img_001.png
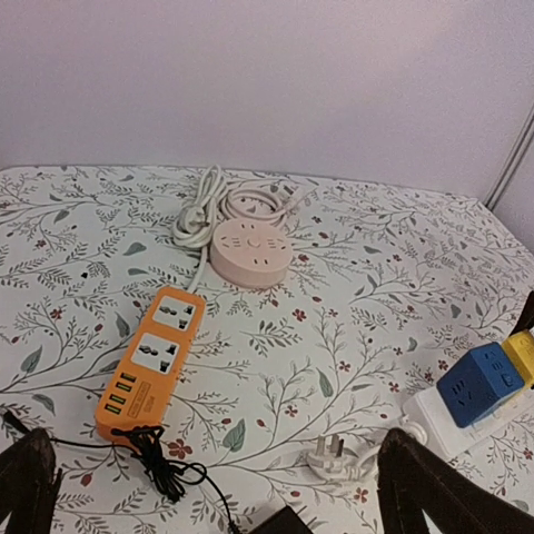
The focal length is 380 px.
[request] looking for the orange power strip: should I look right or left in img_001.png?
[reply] Left
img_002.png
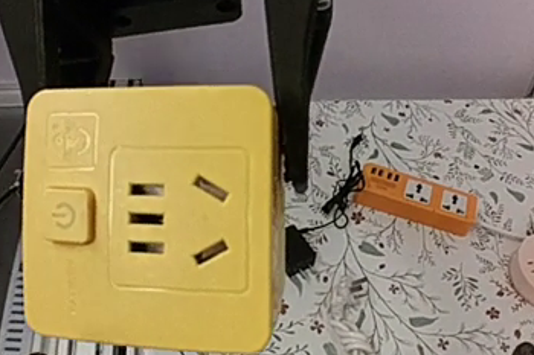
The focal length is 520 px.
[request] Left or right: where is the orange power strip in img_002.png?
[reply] Right
